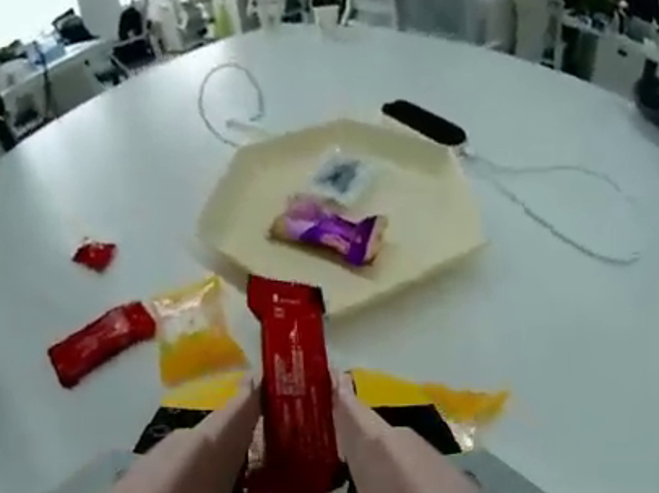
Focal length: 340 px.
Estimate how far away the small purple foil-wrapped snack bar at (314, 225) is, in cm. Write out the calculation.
Actual size ≈ 7.7 cm
Edges: (278, 216), (380, 244)
Size in pixels = √((380 − 278)² + (244 − 216)²) = 106 px
Distance = focal length × actual size ÷ size in pixels = 340 × 7.7 ÷ 106 = 24.7 cm
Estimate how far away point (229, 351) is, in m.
0.184
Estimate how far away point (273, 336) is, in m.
0.128
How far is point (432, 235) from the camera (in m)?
0.243
